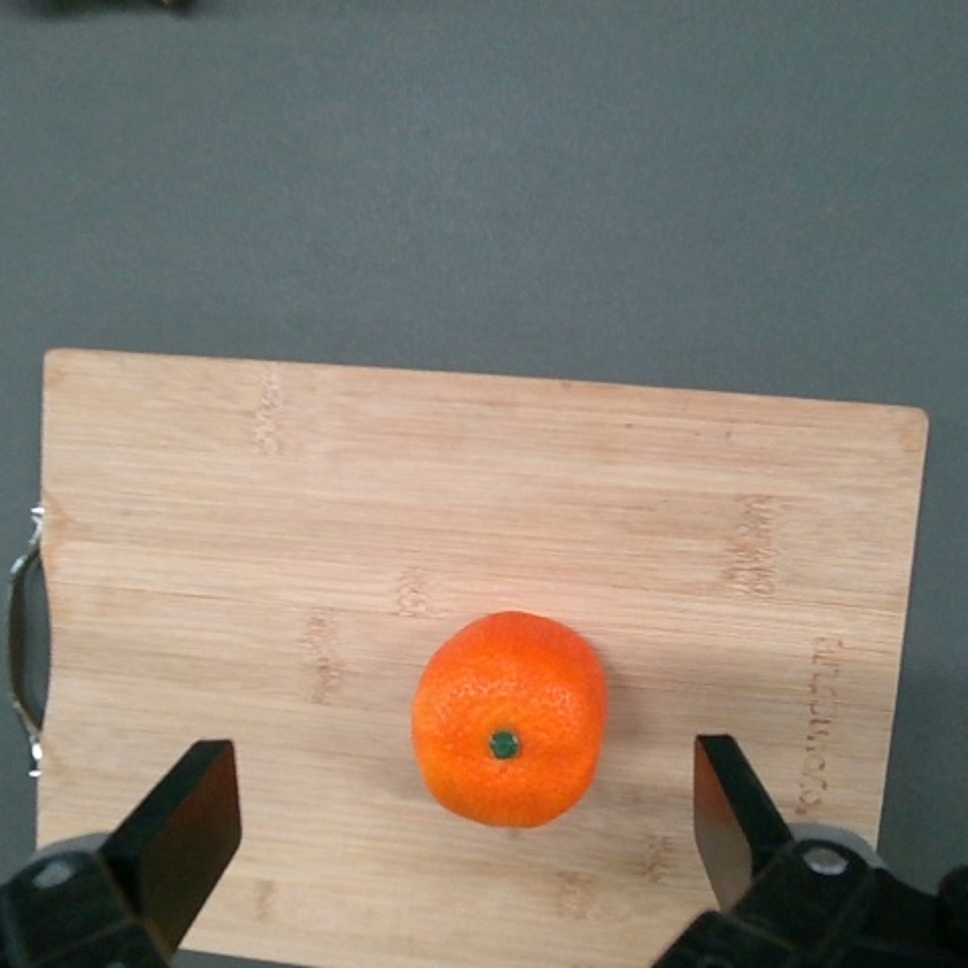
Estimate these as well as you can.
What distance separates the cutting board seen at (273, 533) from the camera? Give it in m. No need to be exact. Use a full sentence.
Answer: The cutting board seen at (273, 533) has a depth from the camera of 0.30 meters.
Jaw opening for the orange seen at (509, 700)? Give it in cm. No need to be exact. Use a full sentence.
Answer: A gripper closing on the orange seen at (509, 700) needs an opening of about 6 centimeters.
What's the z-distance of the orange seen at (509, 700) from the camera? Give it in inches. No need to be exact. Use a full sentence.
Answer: From the viewpoint of this photo, the orange seen at (509, 700) is 9 inches away.
